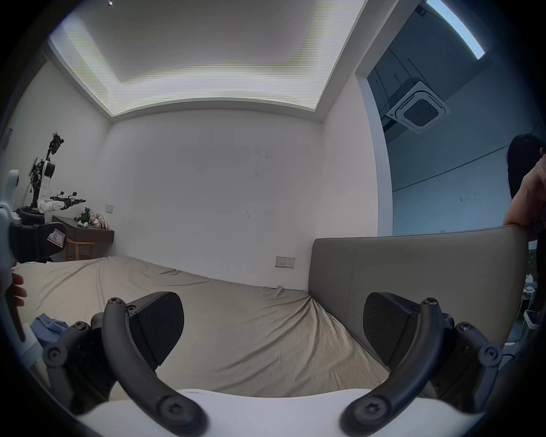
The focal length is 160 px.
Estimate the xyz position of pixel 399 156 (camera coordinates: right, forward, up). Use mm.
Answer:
(3537, 3401, 1731)

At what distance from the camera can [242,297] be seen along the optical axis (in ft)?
3.470

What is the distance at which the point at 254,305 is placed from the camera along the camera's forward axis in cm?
95.6

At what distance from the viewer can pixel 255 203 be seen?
150.2 cm

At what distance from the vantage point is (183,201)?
1441 millimetres

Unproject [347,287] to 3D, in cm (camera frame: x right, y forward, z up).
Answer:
(39.0, 74.2, -35.9)

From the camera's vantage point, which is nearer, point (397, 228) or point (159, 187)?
point (159, 187)

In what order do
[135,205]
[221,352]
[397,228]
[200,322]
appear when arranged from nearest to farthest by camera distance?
[221,352] → [200,322] → [135,205] → [397,228]

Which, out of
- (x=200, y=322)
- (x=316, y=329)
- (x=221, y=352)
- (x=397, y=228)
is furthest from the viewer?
(x=397, y=228)

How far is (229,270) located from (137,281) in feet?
2.638

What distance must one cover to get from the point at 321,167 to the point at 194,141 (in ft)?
4.628

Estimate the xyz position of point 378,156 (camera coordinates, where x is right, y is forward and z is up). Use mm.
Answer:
(592, 742, 348)

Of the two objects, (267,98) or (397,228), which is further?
(397,228)

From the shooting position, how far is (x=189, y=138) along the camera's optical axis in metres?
1.521

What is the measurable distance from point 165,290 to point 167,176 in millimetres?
1167

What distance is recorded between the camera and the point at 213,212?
1.457m

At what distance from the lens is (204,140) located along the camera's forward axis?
1532 mm

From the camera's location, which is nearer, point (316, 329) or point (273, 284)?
point (316, 329)

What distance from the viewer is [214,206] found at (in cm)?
146.4

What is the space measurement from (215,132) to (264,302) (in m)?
1.714

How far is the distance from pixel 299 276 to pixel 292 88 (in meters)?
1.925

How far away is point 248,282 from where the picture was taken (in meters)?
1.413

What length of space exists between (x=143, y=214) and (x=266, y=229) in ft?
4.419
